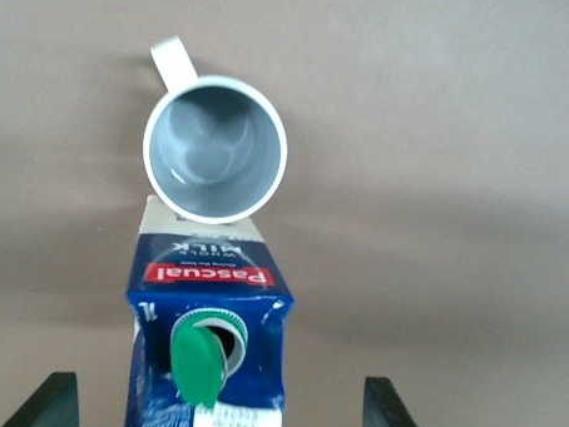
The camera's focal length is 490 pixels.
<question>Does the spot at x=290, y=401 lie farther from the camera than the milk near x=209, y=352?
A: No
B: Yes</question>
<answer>B</answer>
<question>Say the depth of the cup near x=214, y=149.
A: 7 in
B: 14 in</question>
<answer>B</answer>
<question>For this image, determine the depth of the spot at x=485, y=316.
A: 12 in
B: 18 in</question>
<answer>B</answer>
